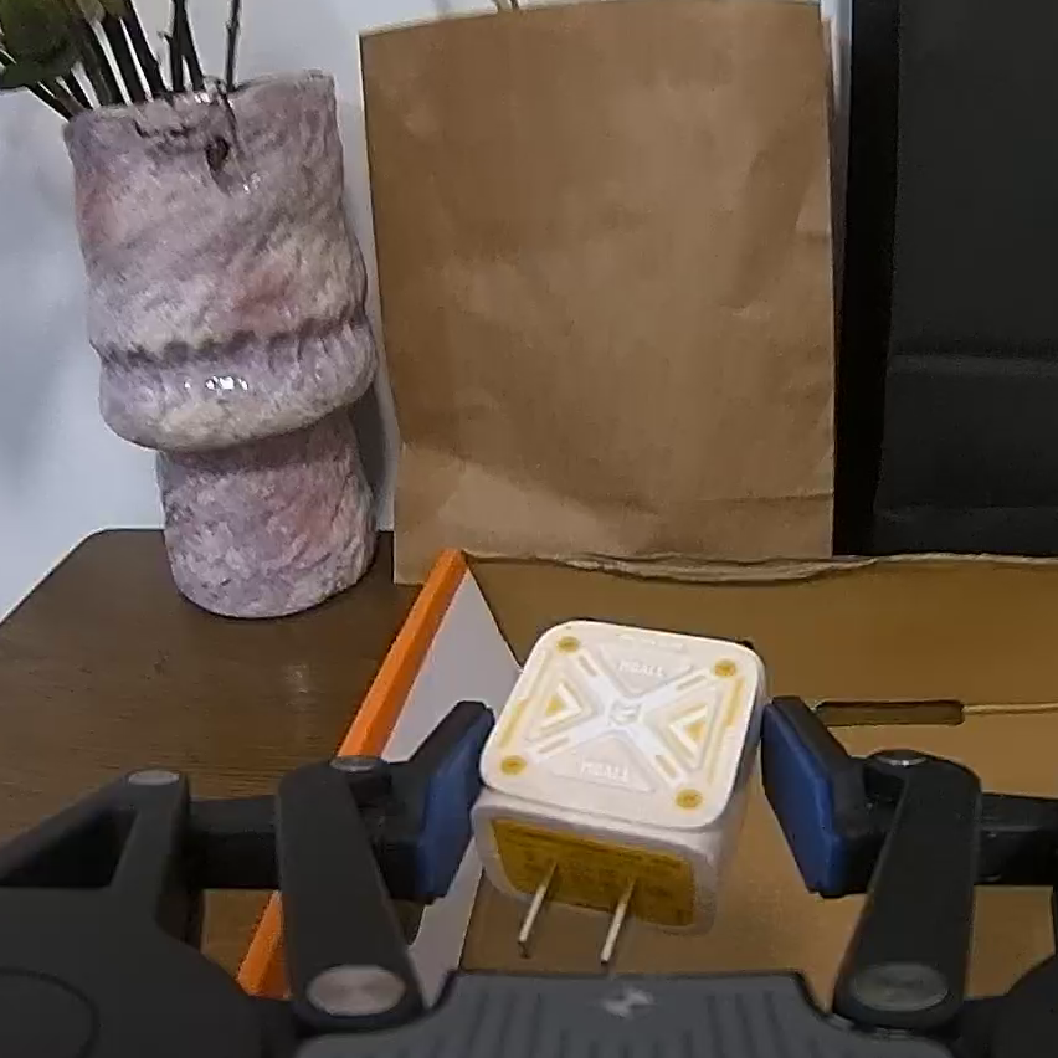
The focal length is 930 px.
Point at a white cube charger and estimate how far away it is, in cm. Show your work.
Pixel: (619, 751)
Edge pixels: (487, 741), (743, 794)
Span in pixels = √((743 − 487)² + (794 − 741)²) = 261 px
Actual span ≈ 3.9 cm
Depth = focal length × actual span / span in pixels = 930 × 3.9 / 261 = 13.9 cm
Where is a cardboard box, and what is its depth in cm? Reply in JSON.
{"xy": [1032, 673], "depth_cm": 33.9}
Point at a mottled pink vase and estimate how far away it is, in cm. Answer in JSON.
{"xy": [225, 270], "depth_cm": 34.1}
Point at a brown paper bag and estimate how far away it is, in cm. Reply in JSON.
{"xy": [597, 180], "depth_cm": 37.8}
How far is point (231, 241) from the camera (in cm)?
33.9
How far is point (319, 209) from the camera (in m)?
0.368
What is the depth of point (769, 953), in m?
0.255
